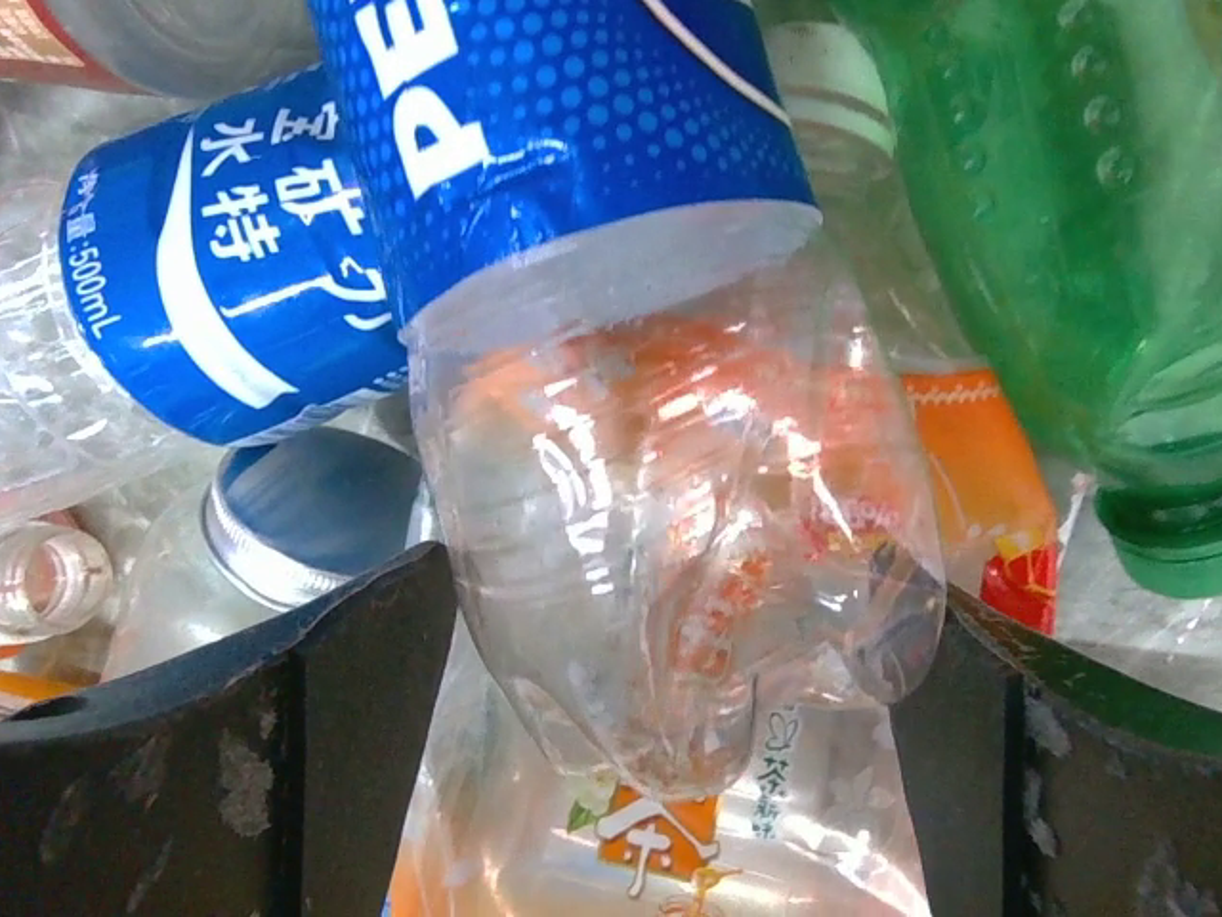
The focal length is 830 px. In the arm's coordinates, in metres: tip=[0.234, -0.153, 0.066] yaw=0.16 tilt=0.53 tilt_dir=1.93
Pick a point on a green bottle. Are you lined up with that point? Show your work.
Green bottle: at (1121, 157)
Going straight down, the gripper lands at: (661, 560)
Gap right in the picture ≈ 0.067 m
Gap up in the picture ≈ 0.069 m
Picture right, in the arm's axes = (cos(yaw), sin(yaw)) = (cos(0.16), sin(0.16)) = (0.987, 0.159)
Picture up, in the arm's axes = (-sin(yaw), cos(yaw)) = (-0.159, 0.987)
Move = gap right * picture right + gap up * picture up = 0.067 * (0.987, 0.159) + 0.069 * (-0.159, 0.987) = (0.055, 0.079) m
New position = tip + move = (0.234, -0.153) + (0.055, 0.079) = (0.289, -0.074) m
Length of the move = sqrt(0.055^2 + 0.079^2) = 0.096 m
Lined up (within 0.02 m)? 0.096 >= 0.02, so no
